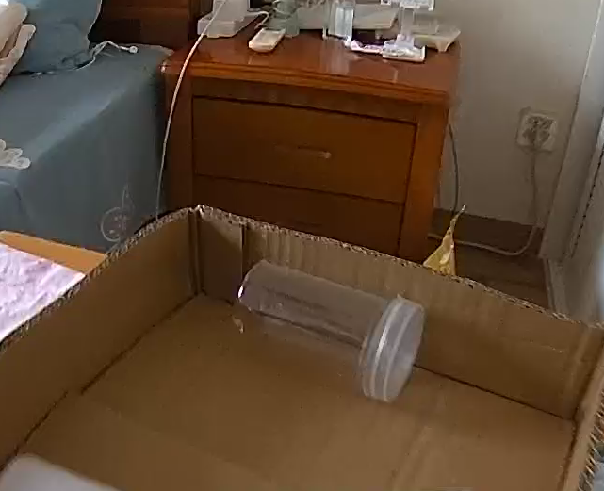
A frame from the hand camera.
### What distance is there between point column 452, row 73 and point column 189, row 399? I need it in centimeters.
approx. 92.8 cm

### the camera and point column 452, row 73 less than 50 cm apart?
no

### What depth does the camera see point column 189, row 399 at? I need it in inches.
approx. 13.8 in

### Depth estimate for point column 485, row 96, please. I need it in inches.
approx. 56.6 in

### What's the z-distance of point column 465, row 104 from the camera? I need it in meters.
approx. 1.452 m

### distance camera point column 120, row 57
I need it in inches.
approx. 47.3 in

